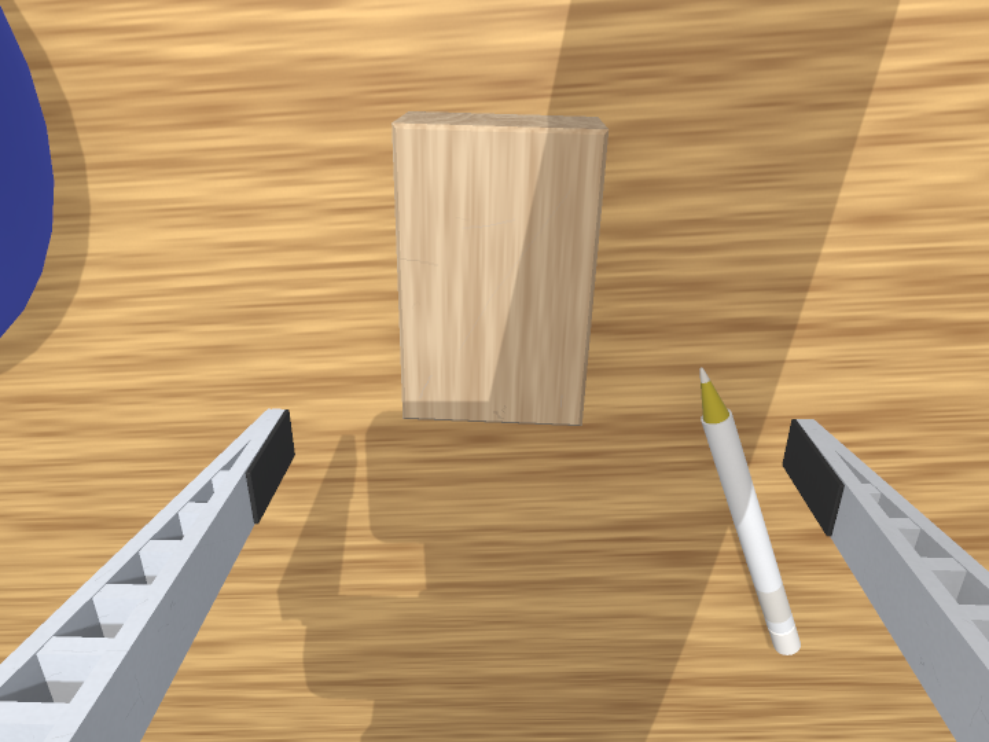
Distance of the point at <453, 8> from the lens? I need it in centimeters. Roughly is fine. Just the number. -> 19
The block closer than 3cm to the fingertips? (yes/no) -> No.
How much space is there between your fingertips and the pen? I need it in centimeters. Roughly is fine. Just the number. -> 14
